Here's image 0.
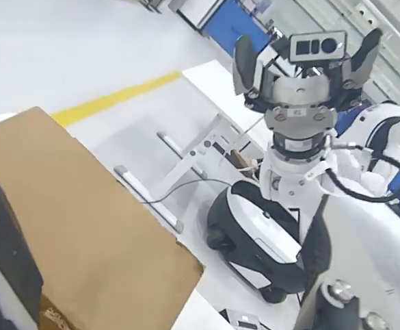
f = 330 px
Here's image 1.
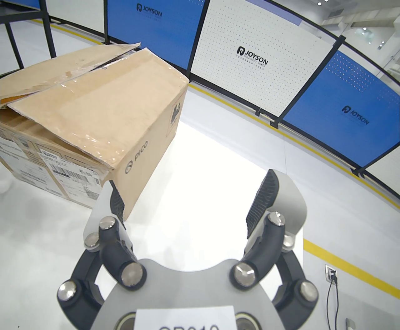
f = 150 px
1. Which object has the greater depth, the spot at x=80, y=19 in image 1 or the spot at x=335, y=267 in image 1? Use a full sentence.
Of the spot at x=80, y=19 in image 1 and the spot at x=335, y=267 in image 1, the camera is farther from the spot at x=80, y=19 in image 1.
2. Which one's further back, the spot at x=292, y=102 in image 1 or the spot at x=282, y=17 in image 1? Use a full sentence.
Of the spot at x=292, y=102 in image 1 and the spot at x=282, y=17 in image 1, the one farther from the camera is the spot at x=292, y=102 in image 1.
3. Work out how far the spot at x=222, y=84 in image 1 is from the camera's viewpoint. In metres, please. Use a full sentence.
The camera sees the spot at x=222, y=84 in image 1 at a depth of 2.22m.
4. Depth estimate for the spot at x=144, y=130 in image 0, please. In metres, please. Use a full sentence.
The spot at x=144, y=130 in image 0 appears at a camera distance of 2.39m.
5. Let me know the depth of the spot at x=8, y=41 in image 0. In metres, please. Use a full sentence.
Judging by eye, the spot at x=8, y=41 in image 0 is 1.93m from the camera.
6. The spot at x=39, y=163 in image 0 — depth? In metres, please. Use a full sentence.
Measured from the camera, the spot at x=39, y=163 in image 0 is 0.27m away.
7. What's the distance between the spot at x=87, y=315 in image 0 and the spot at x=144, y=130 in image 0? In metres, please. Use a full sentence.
As the crow flies, the spot at x=87, y=315 in image 0 to the spot at x=144, y=130 in image 0 is 2.22m.
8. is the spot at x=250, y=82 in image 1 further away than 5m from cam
nope
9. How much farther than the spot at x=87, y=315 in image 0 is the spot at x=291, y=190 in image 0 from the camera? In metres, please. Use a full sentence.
Subtracting the depth of the spot at x=87, y=315 in image 0 from that of the spot at x=291, y=190 in image 0 gives 0.23m.
